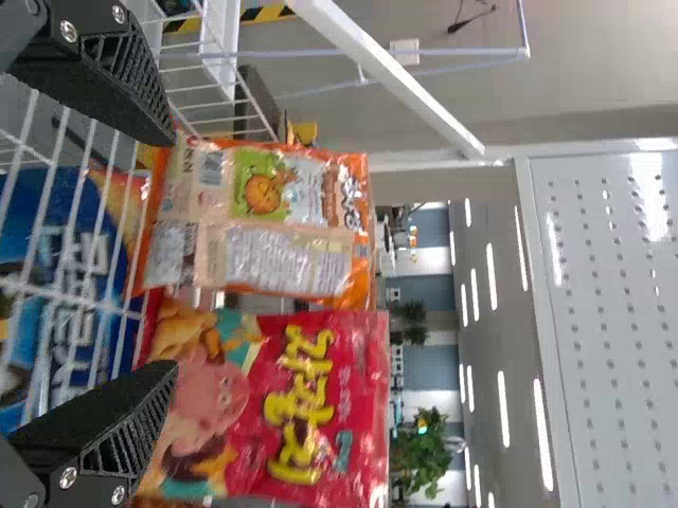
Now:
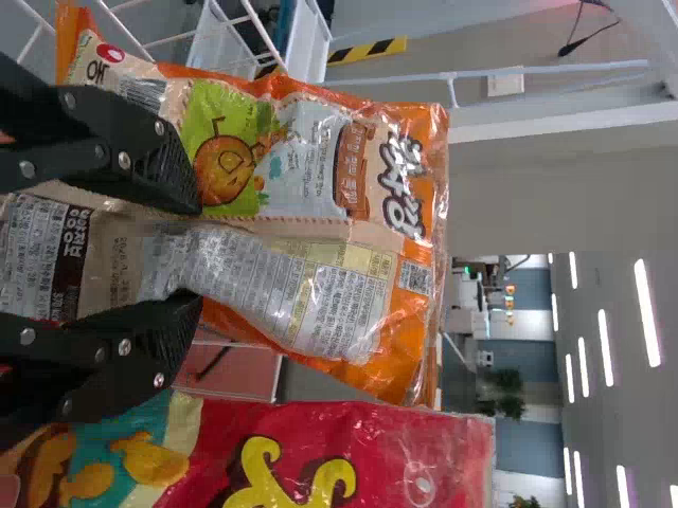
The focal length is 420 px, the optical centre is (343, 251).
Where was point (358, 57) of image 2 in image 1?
[270, 18]
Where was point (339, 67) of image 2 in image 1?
[253, 26]
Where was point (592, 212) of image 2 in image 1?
[473, 169]
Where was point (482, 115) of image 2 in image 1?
[381, 161]
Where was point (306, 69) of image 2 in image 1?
[222, 29]
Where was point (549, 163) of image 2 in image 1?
hidden
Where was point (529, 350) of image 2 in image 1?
[431, 284]
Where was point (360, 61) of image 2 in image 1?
[273, 23]
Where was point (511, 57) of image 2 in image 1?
[409, 30]
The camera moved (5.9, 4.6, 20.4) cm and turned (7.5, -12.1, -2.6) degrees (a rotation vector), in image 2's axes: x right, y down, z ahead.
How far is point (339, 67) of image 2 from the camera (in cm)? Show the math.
In image 1: (253, 26)
Lens distortion: small
Without the rotation = (253, 26) rotated by (-7.5, 12.1, 2.6) degrees = (354, 95)
Disparity in y = 95 - 67 = 28 px
Pixels from centre = 95 - 251 = -156 px
Depth = (focal length * move down - pixels from centre * move ahead) / disparity = (420 * 4.6 - (-156) * 20.4) / 28 = (1932 - (-3182.4)) / 28 = 5114.4 / 28 = 182.7 cm
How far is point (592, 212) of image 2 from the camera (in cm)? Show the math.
In image 1: (473, 169)
Lens distortion: small
Without the rotation = (473, 169) rotated by (-7.5, 12.1, 2.6) degrees = (578, 229)
Disparity in y = 229 - 212 = 17 px
Pixels from centre = 229 - 251 = -22 px
Depth = (focal length * move down - pixels from centre * move ahead) / disparity = (420 * 4.6 - (-22) * 20.4) / 17 = (1932 - (-448.8)) / 17 = 2380.8 / 17 = 140.0 cm
